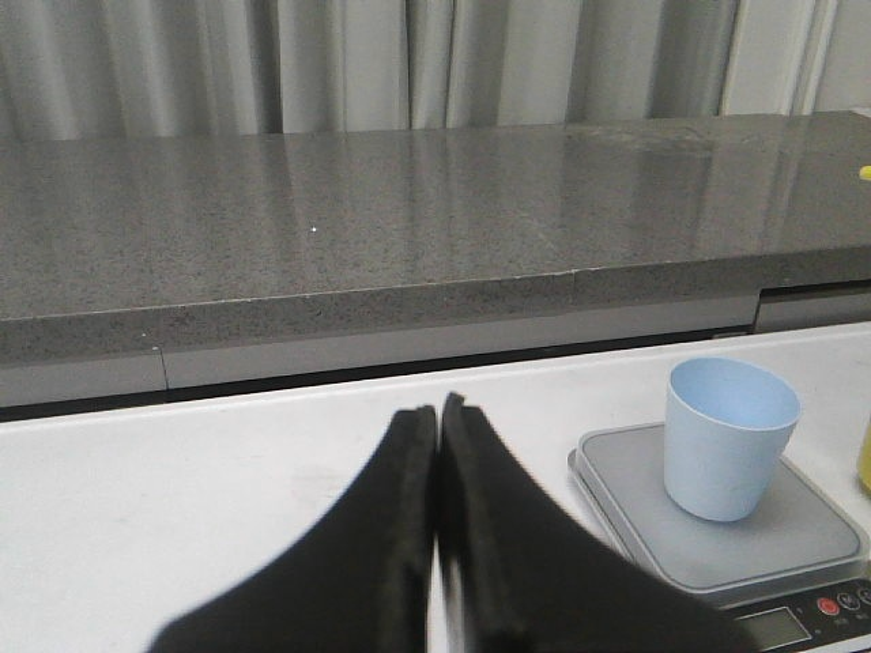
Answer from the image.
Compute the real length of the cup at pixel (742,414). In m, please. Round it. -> 0.10 m.
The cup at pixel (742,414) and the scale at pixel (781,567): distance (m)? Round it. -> It comes to 0.09 m.
